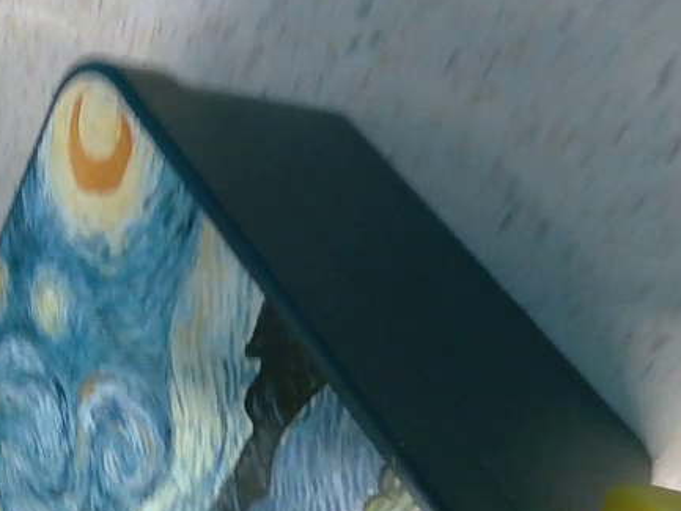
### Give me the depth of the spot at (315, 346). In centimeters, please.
8.5 centimeters

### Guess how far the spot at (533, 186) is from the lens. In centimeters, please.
14.2 centimeters

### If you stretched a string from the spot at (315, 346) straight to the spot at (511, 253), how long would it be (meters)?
0.075 meters

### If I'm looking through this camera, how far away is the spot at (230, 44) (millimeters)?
190 millimeters

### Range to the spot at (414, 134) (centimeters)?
15.7 centimeters

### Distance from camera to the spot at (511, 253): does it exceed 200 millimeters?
no

